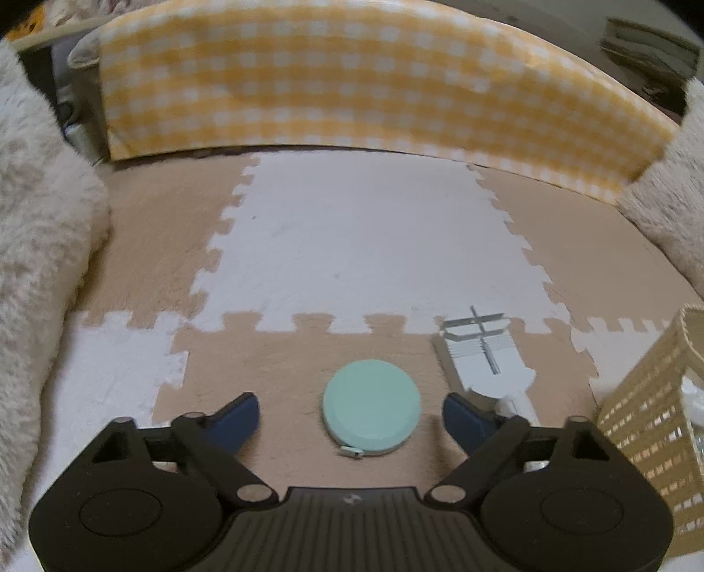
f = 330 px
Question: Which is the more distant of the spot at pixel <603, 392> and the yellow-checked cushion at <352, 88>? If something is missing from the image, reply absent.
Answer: The yellow-checked cushion at <352, 88> is further away.

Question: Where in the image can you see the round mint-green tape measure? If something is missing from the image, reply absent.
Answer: <372, 406>

